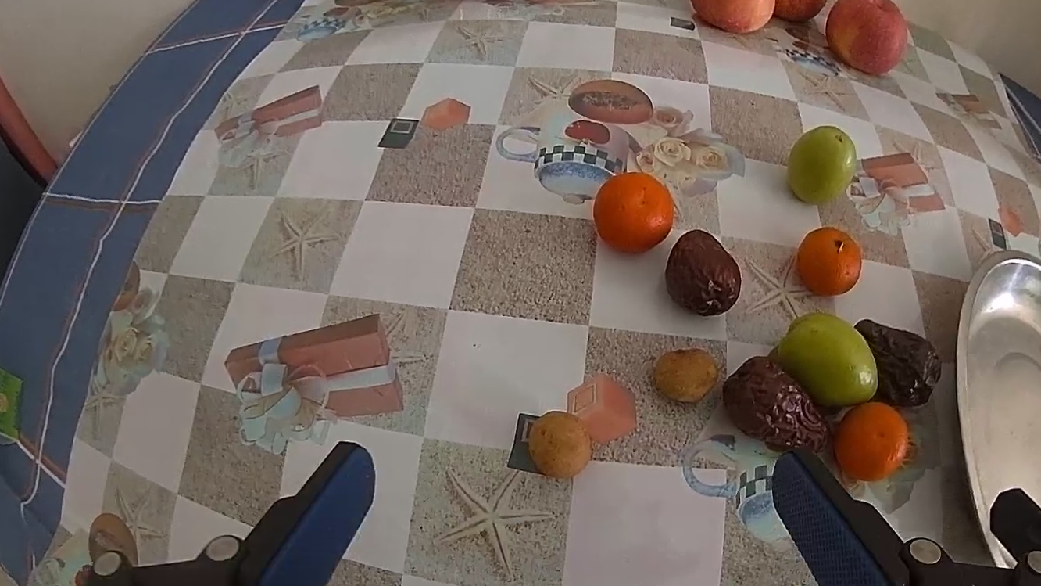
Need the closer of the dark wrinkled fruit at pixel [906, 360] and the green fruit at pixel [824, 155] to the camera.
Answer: dark wrinkled fruit
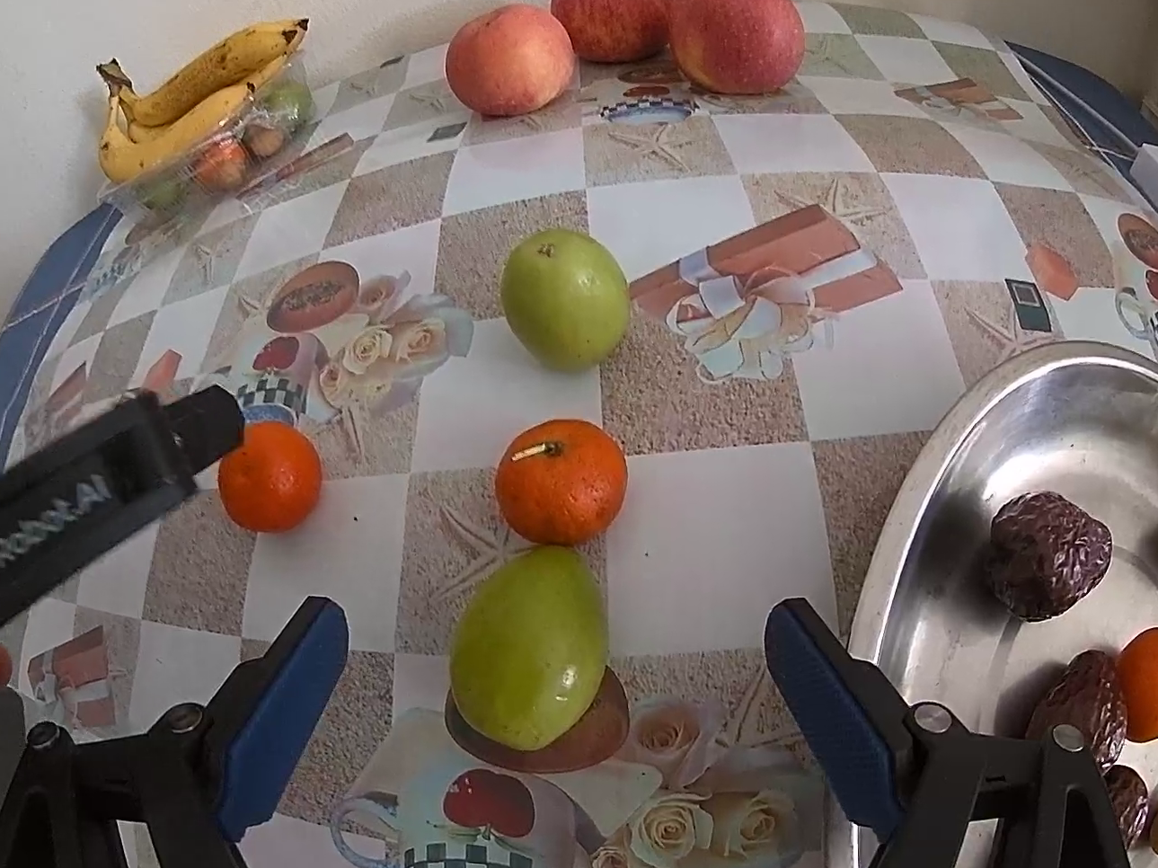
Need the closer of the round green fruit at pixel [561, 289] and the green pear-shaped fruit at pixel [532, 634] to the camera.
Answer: green pear-shaped fruit
